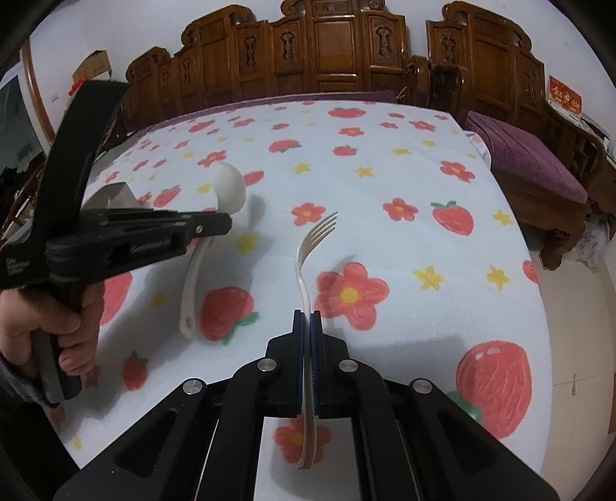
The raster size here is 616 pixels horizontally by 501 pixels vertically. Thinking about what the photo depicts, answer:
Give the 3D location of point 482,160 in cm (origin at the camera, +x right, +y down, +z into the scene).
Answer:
(28.6, -16.2, 28.2)

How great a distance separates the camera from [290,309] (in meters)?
0.17

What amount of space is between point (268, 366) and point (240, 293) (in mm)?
118

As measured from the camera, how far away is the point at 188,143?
0.45 metres

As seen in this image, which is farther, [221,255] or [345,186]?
[345,186]

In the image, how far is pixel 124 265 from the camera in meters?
0.09

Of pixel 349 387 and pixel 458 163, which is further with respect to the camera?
pixel 458 163

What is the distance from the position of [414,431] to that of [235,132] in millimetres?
523

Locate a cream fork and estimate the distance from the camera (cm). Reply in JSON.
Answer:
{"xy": [308, 244], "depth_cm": 15.1}

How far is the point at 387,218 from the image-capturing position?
21.9 cm

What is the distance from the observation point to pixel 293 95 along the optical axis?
38.13 inches

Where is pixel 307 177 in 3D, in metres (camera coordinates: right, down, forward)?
(0.000, -0.101, 0.279)

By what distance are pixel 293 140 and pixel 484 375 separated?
394 millimetres

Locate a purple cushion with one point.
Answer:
[528, 158]

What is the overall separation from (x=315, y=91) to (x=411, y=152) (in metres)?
0.97

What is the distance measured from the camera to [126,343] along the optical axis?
0.17m

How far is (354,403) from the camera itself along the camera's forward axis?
0.212 feet

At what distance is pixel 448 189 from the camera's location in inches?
9.42
